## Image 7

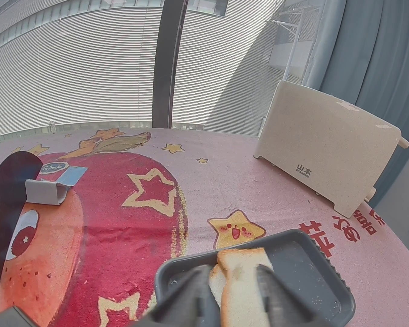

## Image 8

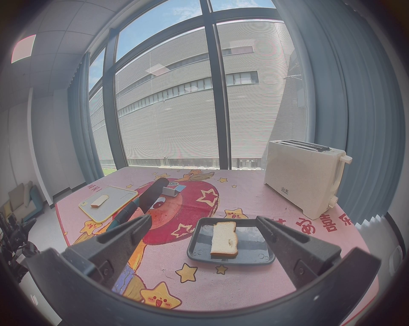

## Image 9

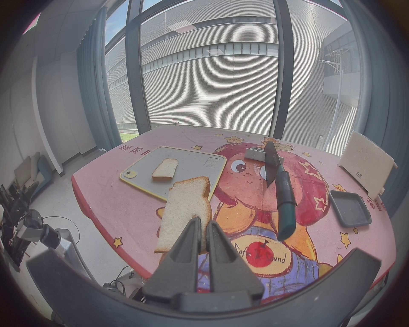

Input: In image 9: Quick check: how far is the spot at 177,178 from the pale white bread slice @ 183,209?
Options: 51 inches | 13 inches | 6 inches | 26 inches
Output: 6 inches
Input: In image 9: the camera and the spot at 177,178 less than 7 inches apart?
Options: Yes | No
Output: No
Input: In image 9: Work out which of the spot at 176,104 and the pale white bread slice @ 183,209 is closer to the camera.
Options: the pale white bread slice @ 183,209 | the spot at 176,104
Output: the pale white bread slice @ 183,209
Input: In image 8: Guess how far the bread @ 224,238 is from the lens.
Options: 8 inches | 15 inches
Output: 8 inches
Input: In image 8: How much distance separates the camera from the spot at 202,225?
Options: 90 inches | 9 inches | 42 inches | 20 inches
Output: 9 inches
